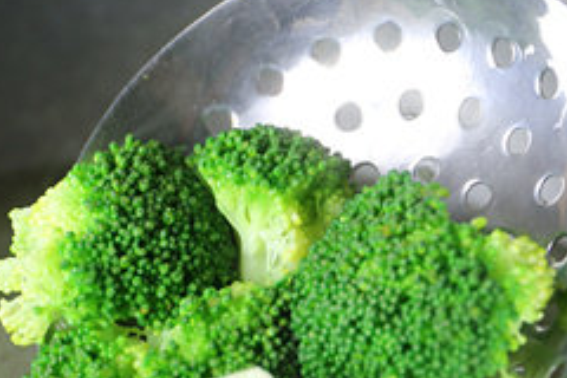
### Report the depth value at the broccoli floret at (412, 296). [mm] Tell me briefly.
Depth: 576 mm.

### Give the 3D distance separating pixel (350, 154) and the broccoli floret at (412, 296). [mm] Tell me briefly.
Just about 63 mm.

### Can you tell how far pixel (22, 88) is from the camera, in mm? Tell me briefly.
The depth is 764 mm.

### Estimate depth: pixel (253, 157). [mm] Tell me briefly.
Its depth is about 609 mm.

